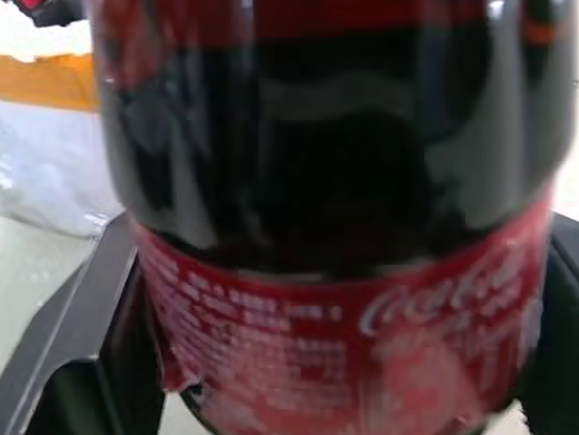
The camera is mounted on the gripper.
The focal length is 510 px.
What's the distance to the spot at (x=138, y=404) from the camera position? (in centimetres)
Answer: 6.7 cm or so.
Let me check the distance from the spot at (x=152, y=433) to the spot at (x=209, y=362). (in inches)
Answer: Straight line: 0.8 in.
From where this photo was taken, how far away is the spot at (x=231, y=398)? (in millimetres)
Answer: That's 62 mm.
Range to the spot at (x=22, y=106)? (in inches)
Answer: Estimated at 4.8 in.
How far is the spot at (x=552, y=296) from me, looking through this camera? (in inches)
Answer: 2.7 in from the camera.
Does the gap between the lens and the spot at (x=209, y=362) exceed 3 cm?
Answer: Yes.
